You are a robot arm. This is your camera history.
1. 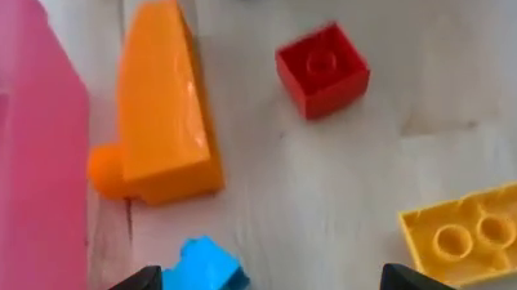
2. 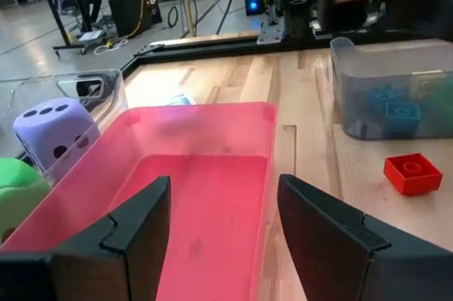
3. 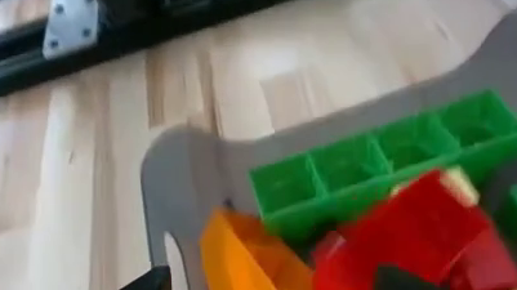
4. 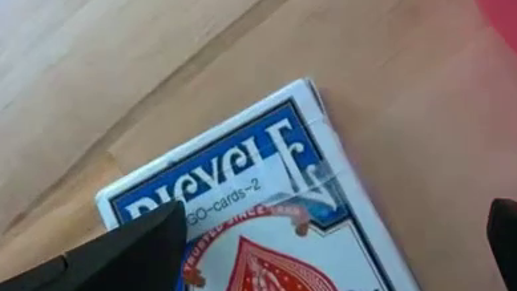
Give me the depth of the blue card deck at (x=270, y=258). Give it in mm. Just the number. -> 108
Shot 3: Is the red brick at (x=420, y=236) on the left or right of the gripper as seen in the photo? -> right
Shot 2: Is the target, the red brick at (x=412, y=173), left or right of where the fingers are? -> right
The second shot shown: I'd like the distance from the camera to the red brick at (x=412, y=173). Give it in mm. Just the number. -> 266
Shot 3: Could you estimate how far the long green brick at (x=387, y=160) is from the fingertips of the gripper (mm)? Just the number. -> 112
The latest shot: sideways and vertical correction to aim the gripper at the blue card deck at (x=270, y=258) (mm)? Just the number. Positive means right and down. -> [-18, 9]
